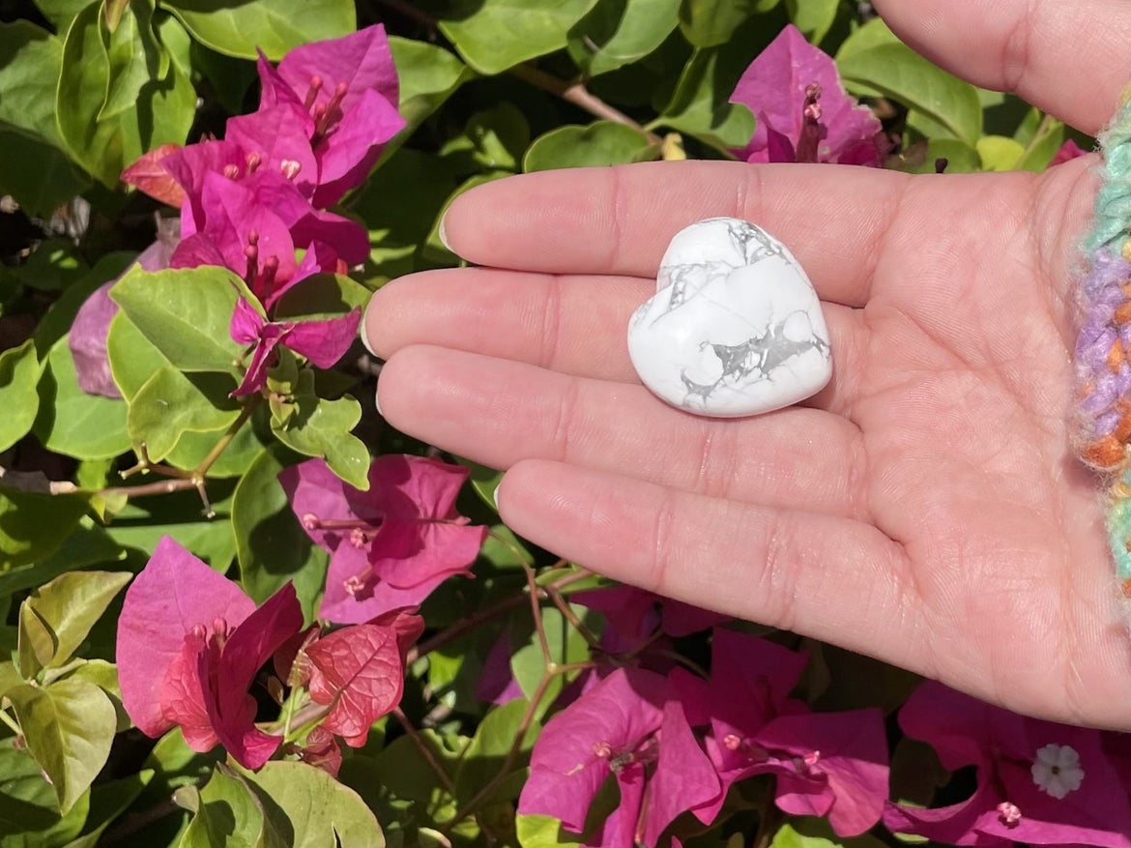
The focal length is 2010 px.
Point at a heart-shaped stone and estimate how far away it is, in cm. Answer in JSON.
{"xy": [731, 324], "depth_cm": 31.0}
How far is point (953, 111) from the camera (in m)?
0.339
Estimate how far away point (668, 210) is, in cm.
32.4
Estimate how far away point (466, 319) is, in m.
0.313
